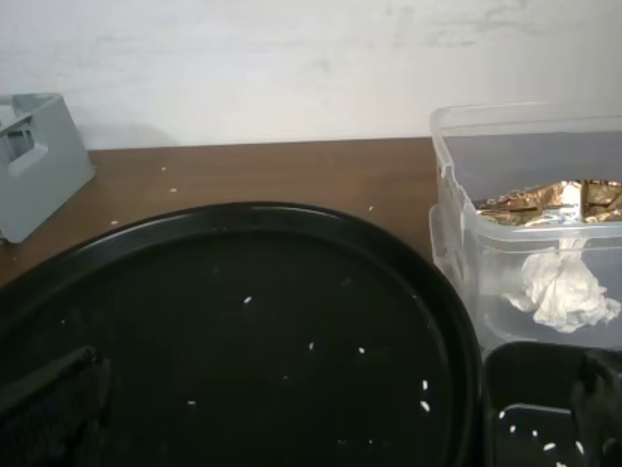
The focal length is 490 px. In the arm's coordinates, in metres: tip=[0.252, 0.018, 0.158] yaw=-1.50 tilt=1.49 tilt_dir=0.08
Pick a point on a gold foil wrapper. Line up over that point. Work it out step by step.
Gold foil wrapper: at (589, 199)
Spot straight below the gripper: below the picture
Gap right in the picture ~ 0.194 m
Gap up in the picture ~ 0.282 m
Picture right, in the arm's axes = (cos(yaw), sin(yaw)) = (cos(-1.50), sin(-1.50)) = (0.071, -0.997)
Picture up, in the arm's axes = (-sin(yaw), cos(yaw)) = (0.997, 0.071)
Move = gap right * picture right + gap up * picture up = 0.194 * (0.071, -0.997) + 0.282 * (0.997, 0.071) = (0.295, -0.173) m
New position = tip + move = (0.252, 0.018) + (0.295, -0.173) = (0.547, -0.155) m
Distance to move = sqrt(0.295**2 + (-0.173)**2) = 0.342 m
Lined up to begin with (within 0.02 m)? 0.342 >= 0.02, so no
